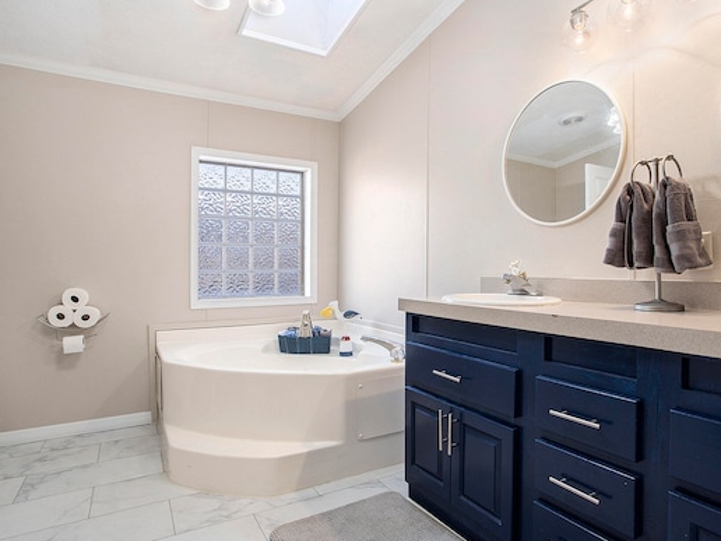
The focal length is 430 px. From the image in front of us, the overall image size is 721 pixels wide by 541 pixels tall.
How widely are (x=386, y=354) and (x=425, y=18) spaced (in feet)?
7.03

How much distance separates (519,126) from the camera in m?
2.02

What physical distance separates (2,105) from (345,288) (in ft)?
8.83

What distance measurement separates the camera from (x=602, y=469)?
1090mm

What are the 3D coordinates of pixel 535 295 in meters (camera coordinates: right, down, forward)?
(0.79, 0.11, 1.84)

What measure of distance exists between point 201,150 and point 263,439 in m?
2.35

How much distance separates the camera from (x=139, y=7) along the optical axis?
258 cm

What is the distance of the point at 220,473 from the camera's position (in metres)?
2.21

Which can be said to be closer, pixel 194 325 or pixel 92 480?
pixel 92 480

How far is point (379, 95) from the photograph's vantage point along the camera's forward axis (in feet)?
10.9

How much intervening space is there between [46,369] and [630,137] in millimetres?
3765

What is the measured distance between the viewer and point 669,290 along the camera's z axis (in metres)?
1.39

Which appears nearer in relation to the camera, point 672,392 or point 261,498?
point 672,392

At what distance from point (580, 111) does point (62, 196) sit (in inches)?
132

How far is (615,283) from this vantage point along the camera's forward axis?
1.55 metres

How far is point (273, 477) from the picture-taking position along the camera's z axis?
7.09ft

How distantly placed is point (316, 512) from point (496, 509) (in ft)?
3.01

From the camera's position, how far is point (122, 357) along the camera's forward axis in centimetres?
331

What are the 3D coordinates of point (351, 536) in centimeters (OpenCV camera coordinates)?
(-3, 112, 177)

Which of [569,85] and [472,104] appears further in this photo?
[472,104]

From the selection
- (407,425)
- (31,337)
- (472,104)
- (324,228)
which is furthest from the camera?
(324,228)

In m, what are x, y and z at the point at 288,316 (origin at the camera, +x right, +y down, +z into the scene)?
(-0.62, 0.41, 3.80)

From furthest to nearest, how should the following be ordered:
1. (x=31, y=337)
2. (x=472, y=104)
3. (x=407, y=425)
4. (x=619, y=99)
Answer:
(x=31, y=337) > (x=472, y=104) > (x=407, y=425) > (x=619, y=99)
